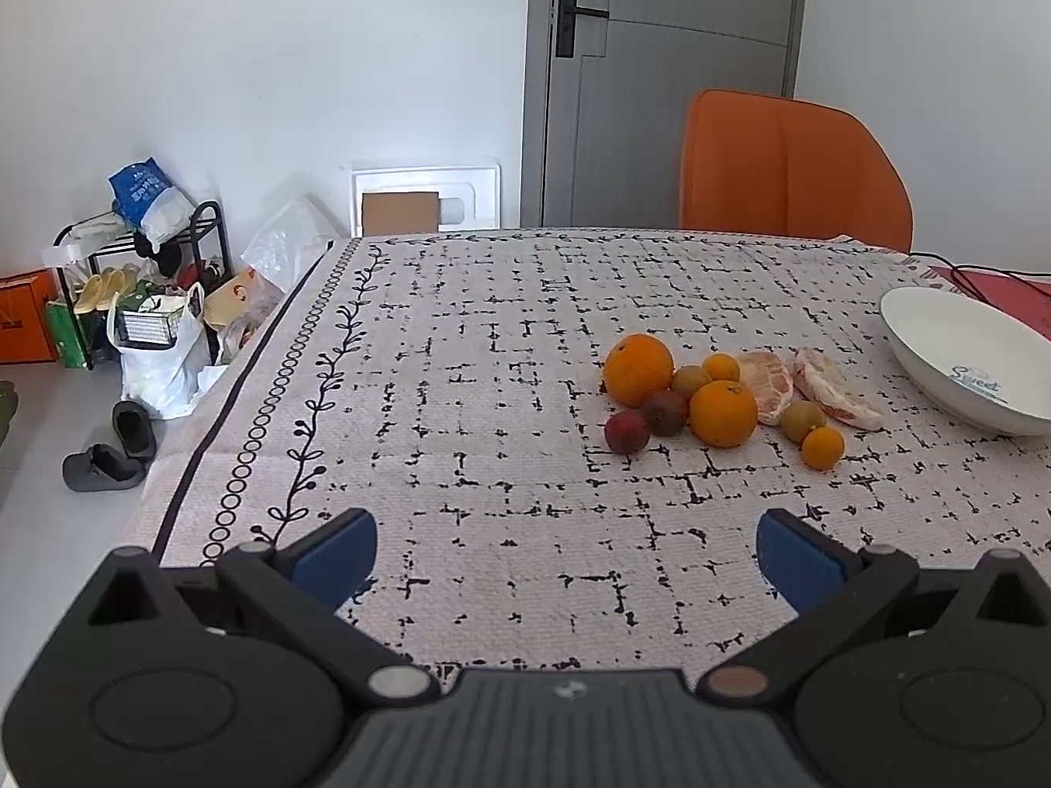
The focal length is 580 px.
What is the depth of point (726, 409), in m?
0.30
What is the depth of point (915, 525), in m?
0.26
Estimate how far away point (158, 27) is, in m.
1.22
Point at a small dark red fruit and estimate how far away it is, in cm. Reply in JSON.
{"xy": [624, 427], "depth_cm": 29.8}
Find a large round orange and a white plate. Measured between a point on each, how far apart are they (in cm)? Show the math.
Large round orange: at (637, 368), depth ~ 32.6 cm
White plate: at (978, 361), depth ~ 41.0 cm
Gap across the image ~ 31.6 cm
Depth gap = 41.0 - 32.6 = 8.4 cm
Straight-line distance = sqrt(gap across the image**2 + depth gap**2) = sqrt(31.6**2 + 8.4**2) = 32.7 cm
